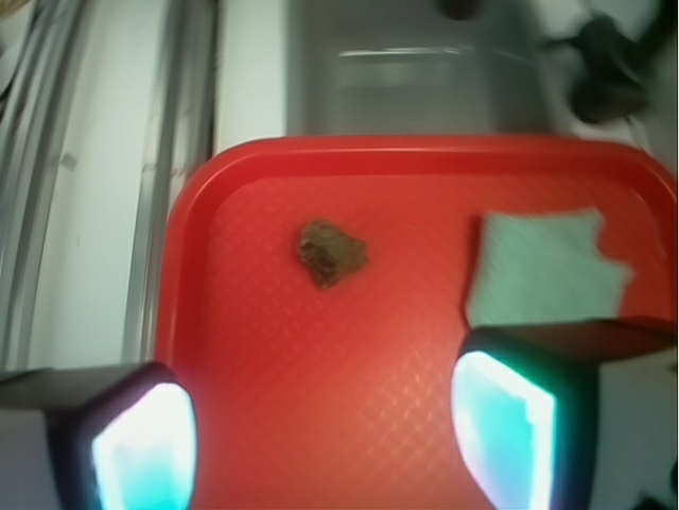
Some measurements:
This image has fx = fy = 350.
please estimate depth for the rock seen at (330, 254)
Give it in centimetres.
About 17.7 cm.
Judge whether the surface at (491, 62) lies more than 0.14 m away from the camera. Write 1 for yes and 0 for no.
1
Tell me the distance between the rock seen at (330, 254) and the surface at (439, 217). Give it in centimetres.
About 7.3 cm.
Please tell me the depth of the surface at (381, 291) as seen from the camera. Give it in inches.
About 7.7 in.
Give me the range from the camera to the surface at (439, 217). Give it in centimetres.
About 20.3 cm.
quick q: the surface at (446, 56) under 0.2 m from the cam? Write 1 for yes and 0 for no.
0
